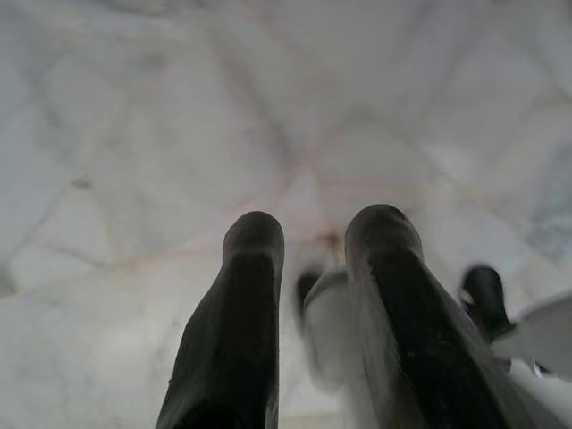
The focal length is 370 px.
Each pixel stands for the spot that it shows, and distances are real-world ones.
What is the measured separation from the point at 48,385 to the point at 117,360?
0.420 feet

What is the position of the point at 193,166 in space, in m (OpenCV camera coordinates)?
(-0.162, -0.080, 0.618)

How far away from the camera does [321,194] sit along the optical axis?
618mm

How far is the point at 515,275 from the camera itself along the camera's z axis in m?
0.63

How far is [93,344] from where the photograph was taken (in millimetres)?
625

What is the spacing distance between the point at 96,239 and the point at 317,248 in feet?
1.25

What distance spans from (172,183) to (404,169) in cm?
39.4

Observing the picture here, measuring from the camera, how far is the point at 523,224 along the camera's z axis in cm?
62.4

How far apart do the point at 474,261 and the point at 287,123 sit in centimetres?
39.8

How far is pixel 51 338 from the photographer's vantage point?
0.62 m

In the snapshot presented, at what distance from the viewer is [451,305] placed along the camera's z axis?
7.2 centimetres

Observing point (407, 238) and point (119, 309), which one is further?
point (119, 309)

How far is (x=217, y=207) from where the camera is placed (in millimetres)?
619

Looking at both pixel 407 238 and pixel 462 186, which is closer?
pixel 407 238

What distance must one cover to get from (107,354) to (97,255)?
0.565ft

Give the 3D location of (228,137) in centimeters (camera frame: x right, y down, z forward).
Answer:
(-10.3, -13.0, 61.7)

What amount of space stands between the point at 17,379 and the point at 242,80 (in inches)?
25.34

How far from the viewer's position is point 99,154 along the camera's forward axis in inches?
24.44

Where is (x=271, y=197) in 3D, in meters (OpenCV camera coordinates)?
(-0.030, -0.027, 0.619)

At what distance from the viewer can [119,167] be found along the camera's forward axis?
620 millimetres

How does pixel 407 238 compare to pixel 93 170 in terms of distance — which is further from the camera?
pixel 93 170
